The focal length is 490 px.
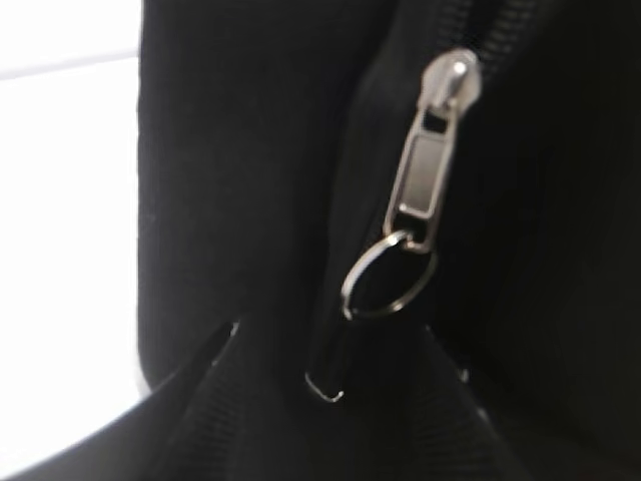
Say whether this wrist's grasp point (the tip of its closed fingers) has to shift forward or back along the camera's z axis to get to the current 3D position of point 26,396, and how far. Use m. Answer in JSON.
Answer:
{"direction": "forward", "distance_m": 0.063}

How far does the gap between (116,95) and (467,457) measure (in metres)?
0.34

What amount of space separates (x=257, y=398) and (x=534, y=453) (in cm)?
7.4

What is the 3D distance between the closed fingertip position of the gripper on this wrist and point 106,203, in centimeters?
19.3

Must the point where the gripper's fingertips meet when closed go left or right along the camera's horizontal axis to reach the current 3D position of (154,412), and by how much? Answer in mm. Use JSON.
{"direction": "left", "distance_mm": 28}

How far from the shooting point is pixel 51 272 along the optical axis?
228mm

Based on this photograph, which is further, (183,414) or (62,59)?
(62,59)

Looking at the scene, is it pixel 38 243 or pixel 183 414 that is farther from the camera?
pixel 38 243

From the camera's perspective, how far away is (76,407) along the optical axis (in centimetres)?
18.1

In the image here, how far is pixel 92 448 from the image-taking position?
6.7cm

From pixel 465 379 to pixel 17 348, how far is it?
0.602 feet

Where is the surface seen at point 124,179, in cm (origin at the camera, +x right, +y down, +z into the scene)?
(-11.4, -2.7, 28.3)

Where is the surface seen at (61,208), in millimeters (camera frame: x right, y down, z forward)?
(-137, -9, 259)

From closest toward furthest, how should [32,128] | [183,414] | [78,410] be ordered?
[183,414] < [78,410] < [32,128]

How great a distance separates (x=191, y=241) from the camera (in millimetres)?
129

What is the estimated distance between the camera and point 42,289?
220mm

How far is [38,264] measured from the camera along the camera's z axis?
0.23 meters

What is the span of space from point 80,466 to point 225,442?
0.04m

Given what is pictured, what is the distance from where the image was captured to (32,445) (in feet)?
0.56

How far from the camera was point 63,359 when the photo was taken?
7.70 inches

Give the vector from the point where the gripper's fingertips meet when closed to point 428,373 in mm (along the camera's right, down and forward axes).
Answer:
(19, -3, -20)

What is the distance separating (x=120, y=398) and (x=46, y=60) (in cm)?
29.9

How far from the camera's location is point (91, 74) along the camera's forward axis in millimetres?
366

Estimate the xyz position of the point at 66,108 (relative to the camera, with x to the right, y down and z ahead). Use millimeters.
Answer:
(-170, -78, 328)

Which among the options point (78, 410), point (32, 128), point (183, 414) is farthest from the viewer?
point (32, 128)

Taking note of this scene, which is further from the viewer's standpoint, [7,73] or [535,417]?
[7,73]

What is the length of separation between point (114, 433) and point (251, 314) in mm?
58
